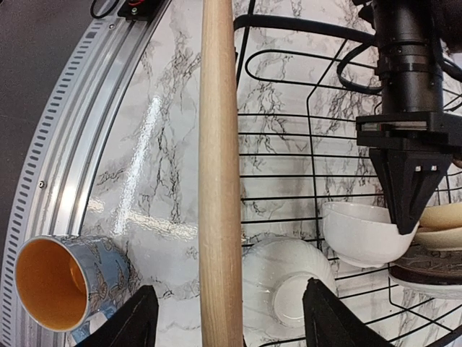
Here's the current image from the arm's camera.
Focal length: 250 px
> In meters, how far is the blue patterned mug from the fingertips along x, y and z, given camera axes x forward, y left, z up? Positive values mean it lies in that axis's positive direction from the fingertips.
(0.150, 0.191, -0.079)
